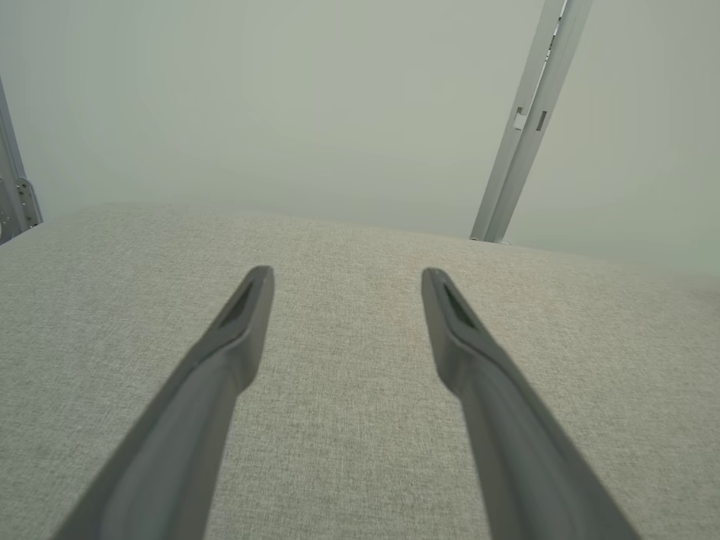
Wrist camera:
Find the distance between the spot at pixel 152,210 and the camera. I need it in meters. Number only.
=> 0.431
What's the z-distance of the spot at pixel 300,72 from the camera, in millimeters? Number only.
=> 634
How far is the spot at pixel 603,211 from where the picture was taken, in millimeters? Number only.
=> 773
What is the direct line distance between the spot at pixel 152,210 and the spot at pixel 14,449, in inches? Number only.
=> 12.3
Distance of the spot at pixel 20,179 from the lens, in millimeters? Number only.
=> 722
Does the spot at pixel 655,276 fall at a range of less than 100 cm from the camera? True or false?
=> True
